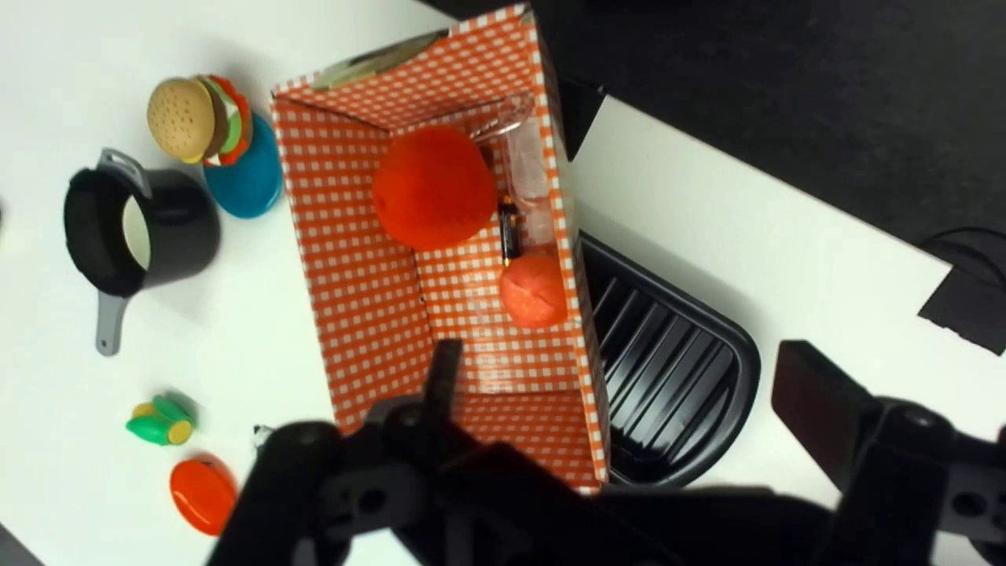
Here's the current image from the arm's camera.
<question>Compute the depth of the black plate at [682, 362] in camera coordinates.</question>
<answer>420 mm.</answer>
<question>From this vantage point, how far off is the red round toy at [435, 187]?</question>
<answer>360 mm.</answer>
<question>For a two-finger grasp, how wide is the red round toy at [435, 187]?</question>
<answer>78 mm.</answer>
